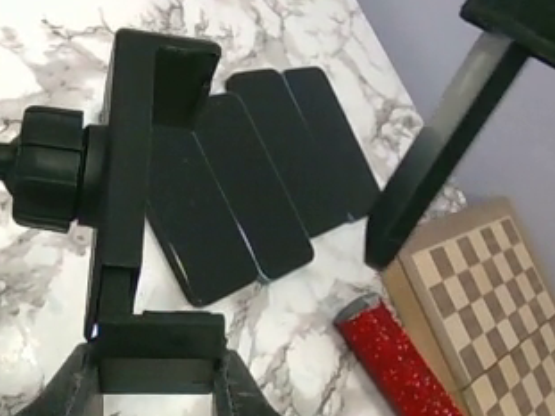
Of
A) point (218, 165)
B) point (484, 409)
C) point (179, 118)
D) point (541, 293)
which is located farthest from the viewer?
point (541, 293)

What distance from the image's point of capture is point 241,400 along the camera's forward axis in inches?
4.30

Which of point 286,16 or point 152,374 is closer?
point 152,374

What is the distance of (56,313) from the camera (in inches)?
14.48

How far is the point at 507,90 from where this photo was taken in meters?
0.227

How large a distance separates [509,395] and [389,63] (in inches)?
15.23

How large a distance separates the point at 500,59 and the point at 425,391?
365 millimetres

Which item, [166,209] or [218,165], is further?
[218,165]

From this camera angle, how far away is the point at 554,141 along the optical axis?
2.649 feet

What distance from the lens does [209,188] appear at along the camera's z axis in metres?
0.497

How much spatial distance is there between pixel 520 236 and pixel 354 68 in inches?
10.73

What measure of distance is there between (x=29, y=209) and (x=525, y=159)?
76.0 cm

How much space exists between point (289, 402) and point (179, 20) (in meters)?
0.309

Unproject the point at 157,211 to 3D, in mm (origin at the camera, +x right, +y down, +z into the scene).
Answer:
(-78, 2, 450)

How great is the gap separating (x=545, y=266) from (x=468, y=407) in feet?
1.000

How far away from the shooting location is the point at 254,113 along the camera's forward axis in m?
0.576

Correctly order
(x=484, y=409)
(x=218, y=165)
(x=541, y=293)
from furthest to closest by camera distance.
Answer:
(x=541, y=293), (x=484, y=409), (x=218, y=165)

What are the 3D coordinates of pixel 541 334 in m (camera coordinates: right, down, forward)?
(0.276, 0.135, 0.762)

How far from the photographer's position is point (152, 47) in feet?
0.511

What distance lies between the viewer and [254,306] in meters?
0.488

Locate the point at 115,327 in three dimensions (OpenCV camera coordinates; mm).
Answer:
(-29, 21, 119)

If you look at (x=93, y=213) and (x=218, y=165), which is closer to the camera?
(x=93, y=213)

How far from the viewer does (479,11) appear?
0.217 m
